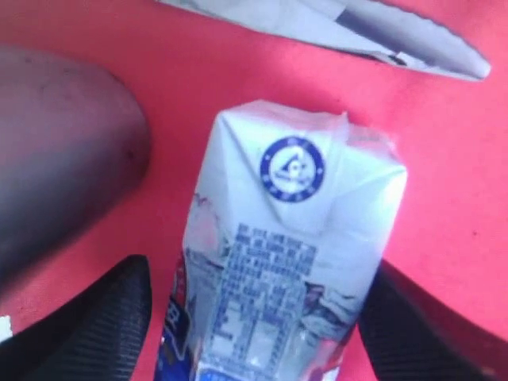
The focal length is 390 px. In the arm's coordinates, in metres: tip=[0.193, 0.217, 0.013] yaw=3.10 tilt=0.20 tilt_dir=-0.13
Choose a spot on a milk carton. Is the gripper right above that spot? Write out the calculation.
Milk carton: pixel (300, 188)
Spot straight below the gripper: (257, 284)
Gap right in the image ≈ 0.011 m
Gap up in the image ≈ 0.041 m
Image right, in the arm's axes = (cos(yaw), sin(yaw)) = (cos(3.10), sin(3.10)) = (-0.999, 0.042)
Image up, in the arm's axes = (-sin(yaw), cos(yaw)) = (-0.042, -0.999)
Move = gap right × image right + gap up × image up = 0.011 × (-0.999, 0.042) + 0.041 × (-0.042, -0.999) = (-0.013, -0.040) m
Goal = tip + move = (0.193, 0.217) + (-0.013, -0.040) = (0.180, 0.177) m
Distance to move = √((-0.013)² + (-0.040)²) = 0.042 m
Lined up (within 0.02 m)? 0.042 ≥ 0.02, so no
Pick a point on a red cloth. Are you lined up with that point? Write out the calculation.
Red cloth: pixel (189, 67)
Spot straight below the gripper: (257, 284)
Gap right in the image ≈ -0.031 m
Gap up in the image ≈ 0.062 m
Image right, in the arm's axes = (cos(yaw), sin(yaw)) = (cos(3.10), sin(3.10)) = (-0.999, 0.042)
Image up, in the arm's axes = (-sin(yaw), cos(yaw)) = (-0.042, -0.999)
Move = gap right × image right + gap up × image up = -0.031 × (-0.999, 0.042) + 0.062 × (-0.042, -0.999) = (0.028, -0.063) m
Goal = tip + move = (0.193, 0.217) + (0.028, -0.063) = (0.221, 0.154) m
Distance to move = √(0.028² + (-0.063)²) = 0.069 m
Lined up (within 0.02 m)? 0.069 ≥ 0.02, so no
